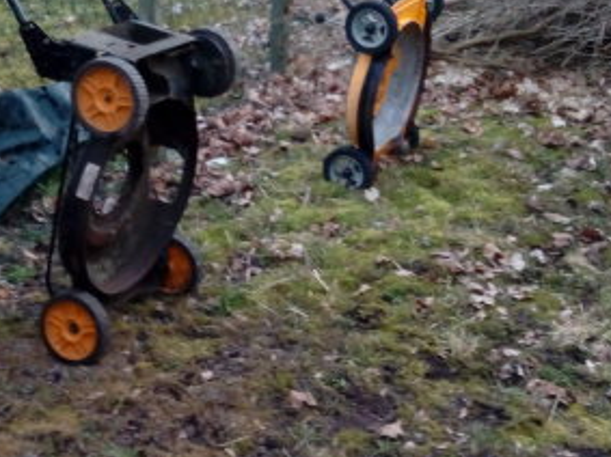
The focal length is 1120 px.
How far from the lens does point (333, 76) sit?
6.55 m

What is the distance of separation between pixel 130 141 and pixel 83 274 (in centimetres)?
45

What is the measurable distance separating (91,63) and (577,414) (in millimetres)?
1839

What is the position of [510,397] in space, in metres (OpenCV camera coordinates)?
(0.64, 0.53, 3.64)

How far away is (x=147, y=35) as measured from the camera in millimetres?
3486

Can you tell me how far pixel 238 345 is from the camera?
12.3 ft

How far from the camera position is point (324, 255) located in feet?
14.4

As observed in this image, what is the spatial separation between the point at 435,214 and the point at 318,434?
1.73 m

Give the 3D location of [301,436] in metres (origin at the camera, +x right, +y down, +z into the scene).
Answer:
(-0.02, 0.60, 3.33)

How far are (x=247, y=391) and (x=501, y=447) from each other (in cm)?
78

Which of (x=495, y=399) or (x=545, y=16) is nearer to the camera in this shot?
(x=495, y=399)

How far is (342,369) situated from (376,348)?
0.20 meters

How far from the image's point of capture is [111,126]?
3144mm

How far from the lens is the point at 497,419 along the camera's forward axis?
353 cm

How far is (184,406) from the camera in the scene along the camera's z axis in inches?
134

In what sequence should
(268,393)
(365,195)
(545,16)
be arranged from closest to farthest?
(268,393)
(365,195)
(545,16)

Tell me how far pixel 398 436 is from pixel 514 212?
5.94 feet

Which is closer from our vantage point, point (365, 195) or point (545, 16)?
point (365, 195)

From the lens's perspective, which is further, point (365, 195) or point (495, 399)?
point (365, 195)

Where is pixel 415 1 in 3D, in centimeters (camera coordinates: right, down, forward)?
(49, -101, 497)

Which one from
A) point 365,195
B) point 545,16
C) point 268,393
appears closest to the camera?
point 268,393

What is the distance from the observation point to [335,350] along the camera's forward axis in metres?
3.78

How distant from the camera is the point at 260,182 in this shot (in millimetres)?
5079
